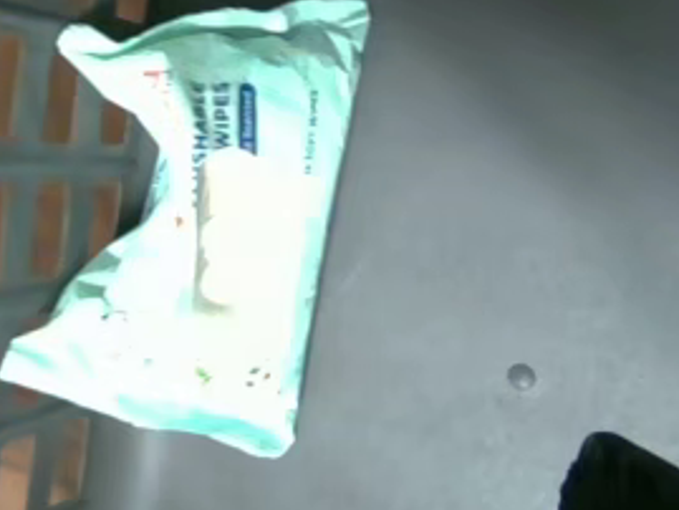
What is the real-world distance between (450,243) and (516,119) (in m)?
0.036

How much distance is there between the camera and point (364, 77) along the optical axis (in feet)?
0.748

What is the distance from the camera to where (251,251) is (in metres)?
0.210

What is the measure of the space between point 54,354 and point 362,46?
11.7cm

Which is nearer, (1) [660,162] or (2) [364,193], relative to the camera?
(1) [660,162]

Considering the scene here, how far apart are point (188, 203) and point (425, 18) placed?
80mm

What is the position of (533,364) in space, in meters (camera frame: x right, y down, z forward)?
(0.047, 0.027, 0.225)

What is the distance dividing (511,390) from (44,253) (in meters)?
0.126

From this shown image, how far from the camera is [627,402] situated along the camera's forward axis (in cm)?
21.9

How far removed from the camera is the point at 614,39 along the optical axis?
0.691 ft

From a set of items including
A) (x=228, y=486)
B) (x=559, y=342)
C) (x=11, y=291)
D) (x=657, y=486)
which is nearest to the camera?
(x=657, y=486)

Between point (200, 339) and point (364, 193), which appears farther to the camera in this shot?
point (364, 193)

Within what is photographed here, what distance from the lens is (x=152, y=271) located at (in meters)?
0.211

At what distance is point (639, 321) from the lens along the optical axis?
216mm

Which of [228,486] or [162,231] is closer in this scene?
[162,231]

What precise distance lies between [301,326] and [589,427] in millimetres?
74

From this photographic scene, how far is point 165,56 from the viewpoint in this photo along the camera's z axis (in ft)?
0.641

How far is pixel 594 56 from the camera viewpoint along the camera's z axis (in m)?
0.212

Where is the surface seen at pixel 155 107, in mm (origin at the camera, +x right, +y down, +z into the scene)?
(-46, -37, 201)

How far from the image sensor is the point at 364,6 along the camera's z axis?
0.738ft

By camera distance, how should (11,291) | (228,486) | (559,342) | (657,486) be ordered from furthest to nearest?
(228,486)
(559,342)
(11,291)
(657,486)

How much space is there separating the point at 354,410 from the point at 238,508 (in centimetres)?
5.0

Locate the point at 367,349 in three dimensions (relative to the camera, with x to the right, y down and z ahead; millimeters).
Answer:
(6, 26, 236)
